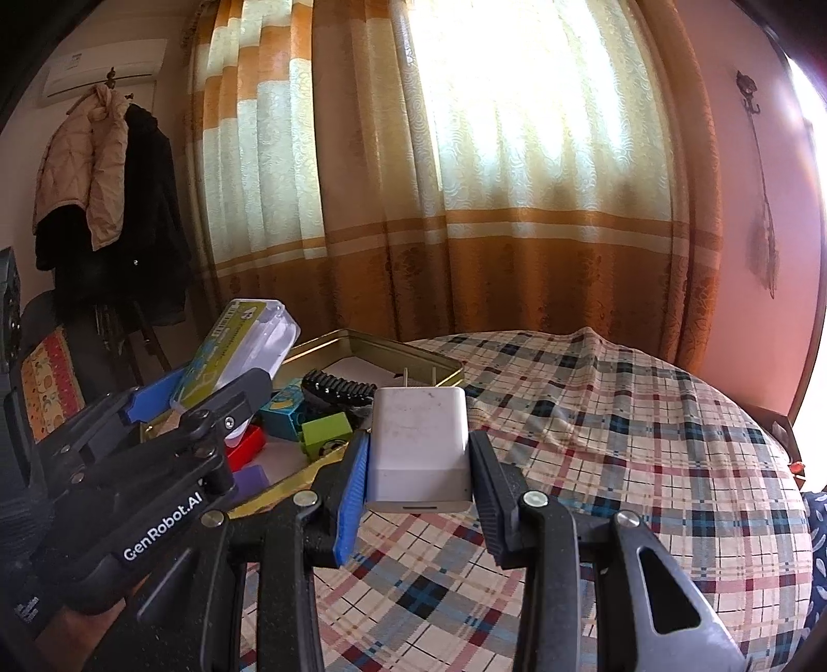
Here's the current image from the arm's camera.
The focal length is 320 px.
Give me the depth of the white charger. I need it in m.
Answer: approx. 0.105 m
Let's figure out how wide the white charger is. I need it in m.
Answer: approx. 0.034 m
